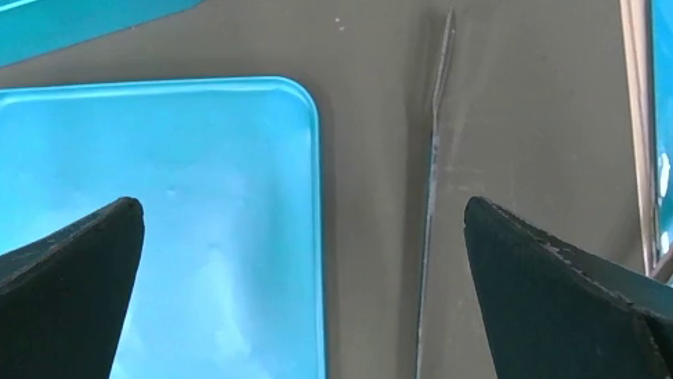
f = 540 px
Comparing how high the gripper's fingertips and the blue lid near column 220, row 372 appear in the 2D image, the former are higher.
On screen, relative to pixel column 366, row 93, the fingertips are lower.
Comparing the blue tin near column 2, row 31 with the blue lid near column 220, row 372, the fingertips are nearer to the blue lid.
